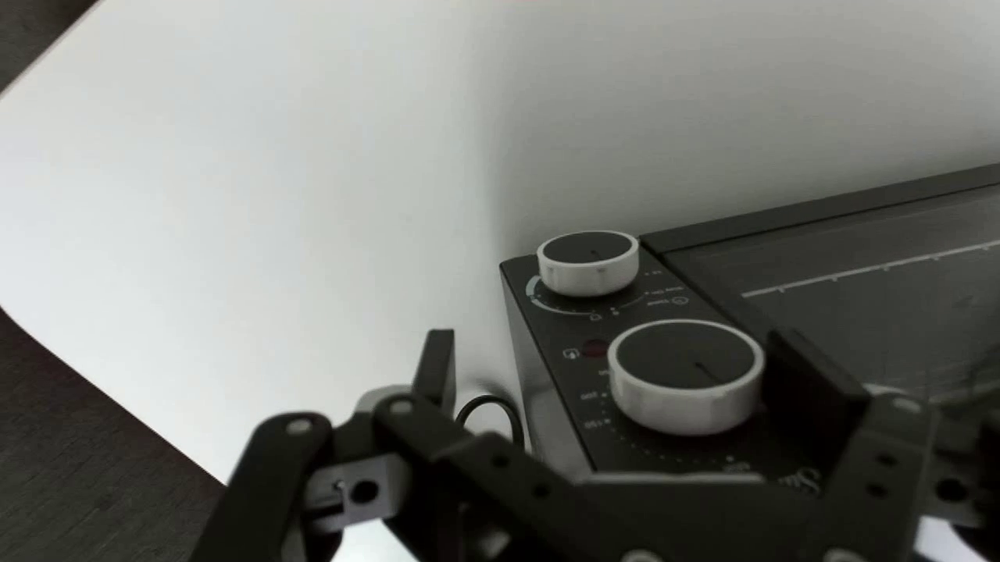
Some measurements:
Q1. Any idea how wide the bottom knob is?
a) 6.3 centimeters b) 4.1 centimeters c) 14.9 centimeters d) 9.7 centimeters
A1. b

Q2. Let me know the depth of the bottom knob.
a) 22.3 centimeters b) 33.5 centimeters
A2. a

